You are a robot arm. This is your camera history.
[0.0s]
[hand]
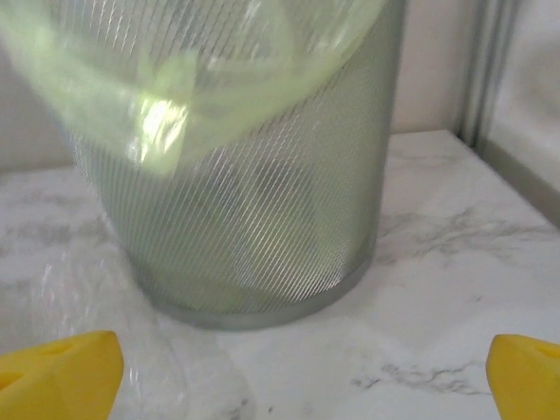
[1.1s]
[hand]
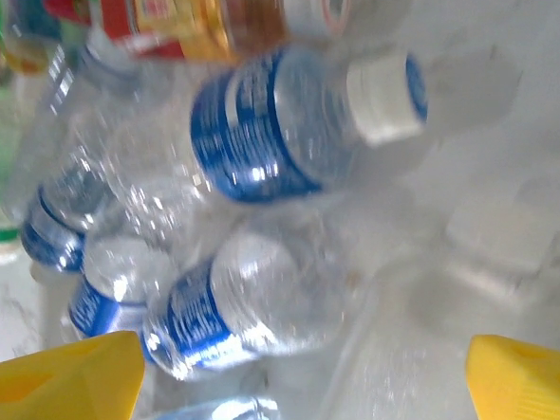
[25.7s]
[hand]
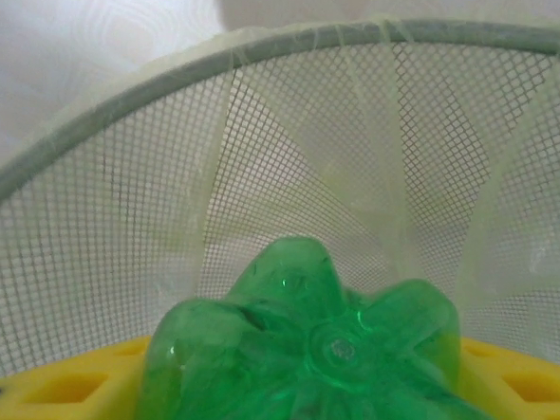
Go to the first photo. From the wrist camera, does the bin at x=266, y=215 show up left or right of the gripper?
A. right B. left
B
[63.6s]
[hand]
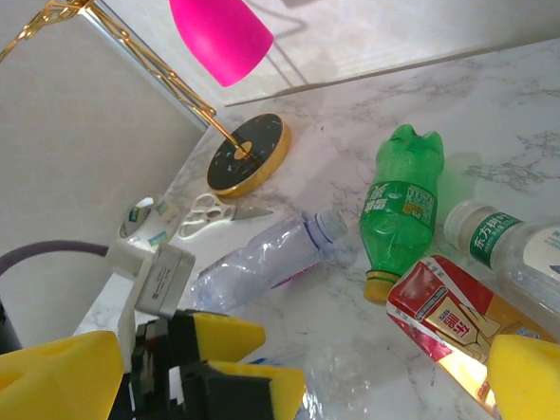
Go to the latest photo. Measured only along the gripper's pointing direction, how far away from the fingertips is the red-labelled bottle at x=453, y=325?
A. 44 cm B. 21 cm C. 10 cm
C
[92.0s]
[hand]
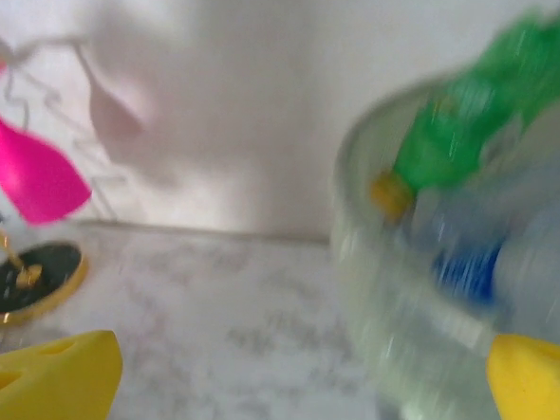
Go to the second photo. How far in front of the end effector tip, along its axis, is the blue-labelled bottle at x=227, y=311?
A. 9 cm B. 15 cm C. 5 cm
C
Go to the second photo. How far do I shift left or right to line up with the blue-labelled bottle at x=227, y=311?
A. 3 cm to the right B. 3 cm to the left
B
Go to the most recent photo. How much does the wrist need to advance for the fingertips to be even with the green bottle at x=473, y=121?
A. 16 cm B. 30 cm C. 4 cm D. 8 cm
A
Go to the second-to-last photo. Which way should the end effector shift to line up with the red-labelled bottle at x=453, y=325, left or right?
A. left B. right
B
